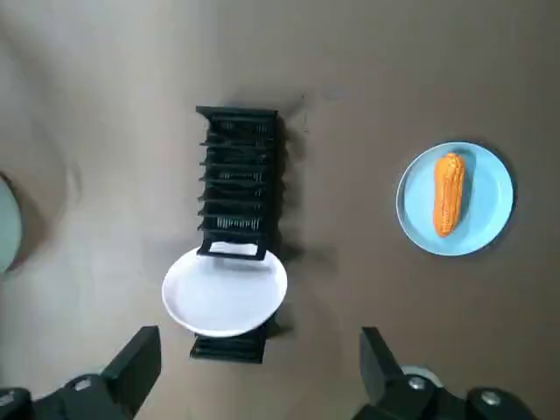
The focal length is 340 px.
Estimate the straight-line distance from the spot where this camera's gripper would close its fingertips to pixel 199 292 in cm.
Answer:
38.4

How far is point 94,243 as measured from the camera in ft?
2.000

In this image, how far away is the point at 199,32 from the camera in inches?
21.42

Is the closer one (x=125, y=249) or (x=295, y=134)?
(x=295, y=134)

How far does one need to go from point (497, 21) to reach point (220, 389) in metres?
0.782

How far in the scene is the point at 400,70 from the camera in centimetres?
53.5

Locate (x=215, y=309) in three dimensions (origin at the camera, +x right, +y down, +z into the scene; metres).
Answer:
(-0.094, 0.141, 0.486)

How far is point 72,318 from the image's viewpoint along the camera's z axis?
63.5cm

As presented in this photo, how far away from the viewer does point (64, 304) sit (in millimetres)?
632

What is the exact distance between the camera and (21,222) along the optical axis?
599mm

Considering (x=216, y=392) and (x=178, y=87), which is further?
(x=216, y=392)

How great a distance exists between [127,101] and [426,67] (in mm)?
492

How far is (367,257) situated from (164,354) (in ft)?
1.372

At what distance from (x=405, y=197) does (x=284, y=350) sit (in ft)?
1.140

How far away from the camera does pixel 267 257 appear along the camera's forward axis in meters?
0.553

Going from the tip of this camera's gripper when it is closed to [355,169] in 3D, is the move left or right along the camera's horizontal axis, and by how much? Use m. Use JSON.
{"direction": "right", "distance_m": 0.132}

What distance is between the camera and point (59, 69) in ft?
1.858

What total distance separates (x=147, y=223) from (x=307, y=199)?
28.5cm

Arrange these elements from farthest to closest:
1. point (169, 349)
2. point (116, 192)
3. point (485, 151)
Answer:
point (169, 349) > point (116, 192) > point (485, 151)

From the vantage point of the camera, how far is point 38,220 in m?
0.609

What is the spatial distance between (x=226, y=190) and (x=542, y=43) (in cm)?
53.7

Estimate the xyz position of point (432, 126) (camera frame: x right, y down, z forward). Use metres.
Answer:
(0.245, -0.138, 0.545)

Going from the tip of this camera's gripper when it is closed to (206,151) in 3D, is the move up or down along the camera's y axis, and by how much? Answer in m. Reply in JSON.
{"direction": "up", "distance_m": 0.150}

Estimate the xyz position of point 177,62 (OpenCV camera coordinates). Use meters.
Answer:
(-0.171, -0.245, 0.553)

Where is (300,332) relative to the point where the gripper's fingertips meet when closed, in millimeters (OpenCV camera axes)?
(44, 165, 456)

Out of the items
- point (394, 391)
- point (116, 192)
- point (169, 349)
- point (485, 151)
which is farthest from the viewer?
point (169, 349)
